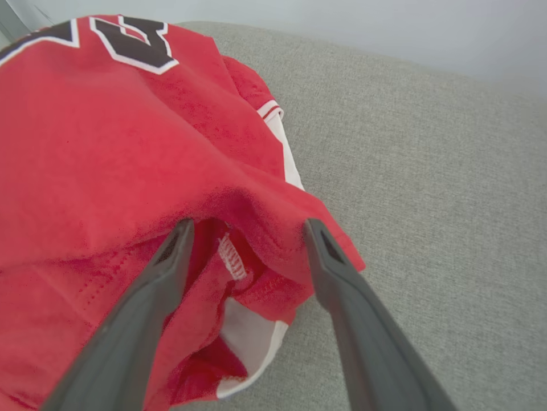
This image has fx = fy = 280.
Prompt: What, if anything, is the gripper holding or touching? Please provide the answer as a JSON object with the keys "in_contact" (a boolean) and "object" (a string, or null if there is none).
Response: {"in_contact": true, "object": "red fabric"}

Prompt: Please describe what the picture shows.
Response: The picture shows two dark gripper fingers at a crumpled red garment with white trim, which lies on a plain grey surface.

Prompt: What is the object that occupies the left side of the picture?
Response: It is a crumpled red garment with white trim and dark lettering outlined in white.

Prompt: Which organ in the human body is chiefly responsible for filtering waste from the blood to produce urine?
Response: The kidney is chiefly responsible for filtering waste from the blood to produce urine.

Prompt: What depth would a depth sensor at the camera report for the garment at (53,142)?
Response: Roughly 92 mm.

